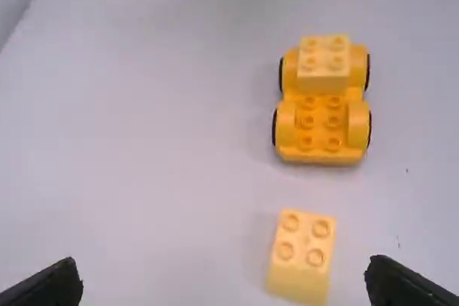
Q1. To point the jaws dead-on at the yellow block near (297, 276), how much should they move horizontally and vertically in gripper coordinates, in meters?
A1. You'd move 0.039 meters to the right and 0.050 meters down.

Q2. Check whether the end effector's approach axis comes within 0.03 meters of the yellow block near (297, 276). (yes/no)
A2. No

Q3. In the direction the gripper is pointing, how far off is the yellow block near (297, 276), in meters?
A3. 0.045 meters or so.

